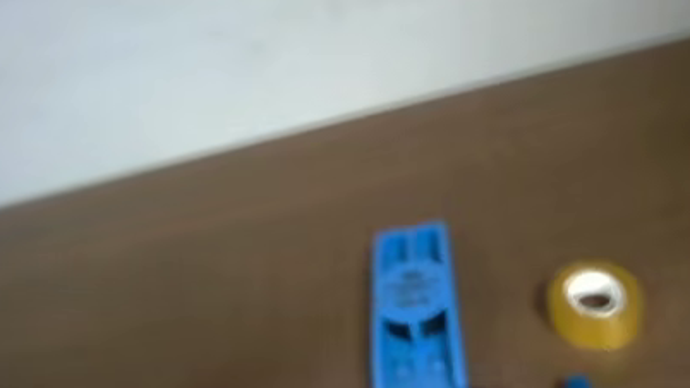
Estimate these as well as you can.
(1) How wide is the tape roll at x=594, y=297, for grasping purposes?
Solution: 5.5cm
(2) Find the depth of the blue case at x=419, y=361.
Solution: 33.9cm
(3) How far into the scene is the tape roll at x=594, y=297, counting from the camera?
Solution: 35.4cm
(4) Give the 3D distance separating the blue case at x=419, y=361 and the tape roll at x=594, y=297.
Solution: 11.8cm
